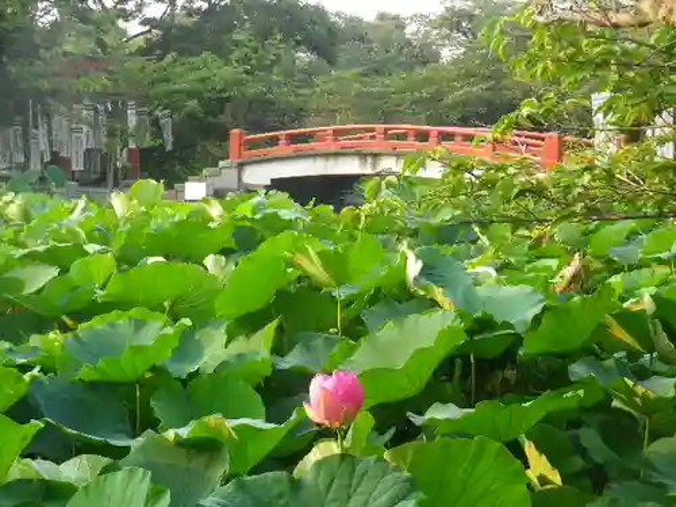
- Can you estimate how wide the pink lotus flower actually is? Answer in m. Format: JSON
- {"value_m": 0.13}
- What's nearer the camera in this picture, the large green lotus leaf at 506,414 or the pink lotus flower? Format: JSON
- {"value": "pink lotus flower"}
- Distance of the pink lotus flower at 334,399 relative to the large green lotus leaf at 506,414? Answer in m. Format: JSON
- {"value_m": 0.59}
